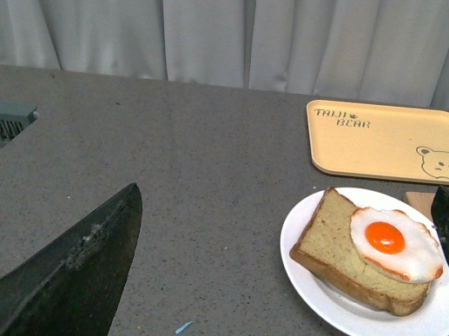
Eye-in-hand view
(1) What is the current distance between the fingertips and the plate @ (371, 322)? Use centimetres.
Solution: 29.1 cm away.
